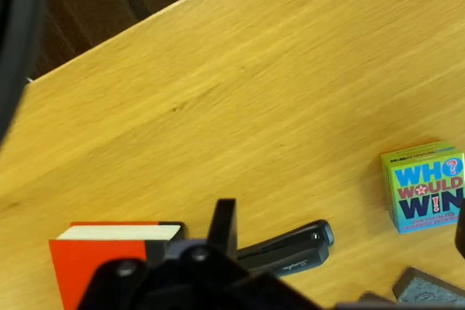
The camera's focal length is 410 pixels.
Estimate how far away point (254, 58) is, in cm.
48.5
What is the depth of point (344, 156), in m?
0.535
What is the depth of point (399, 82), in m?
0.498
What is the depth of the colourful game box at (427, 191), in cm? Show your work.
Physical size ≈ 10.1 cm
Endpoints: (418, 146), (435, 225)
Size in pixels = √((435 − 418)² + (225 − 146)²) = 81 px
Depth = focal length × physical size / size in pixels = 410 × 10.1 / 81 = 51.1 cm
